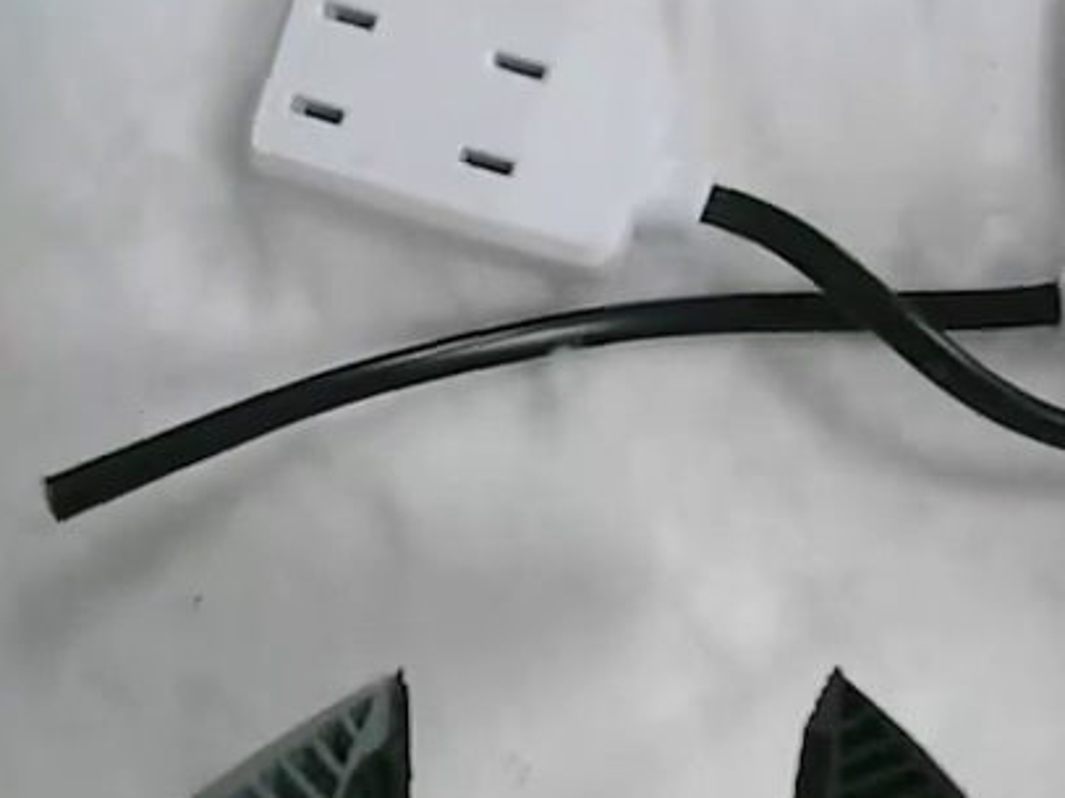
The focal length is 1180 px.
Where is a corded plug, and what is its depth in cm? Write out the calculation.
Location: (506, 124)
Opposite edges: (268, 77), (665, 146)
Size in pixels = √((665 - 268)² + (146 - 77)²) = 403 px
Physical size ≈ 4.7 cm
Depth = focal length × physical size / size in pixels = 1180 × 4.7 / 403 = 13.8 cm
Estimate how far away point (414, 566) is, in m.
0.156
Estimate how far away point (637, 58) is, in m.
0.134
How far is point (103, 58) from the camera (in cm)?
16.1
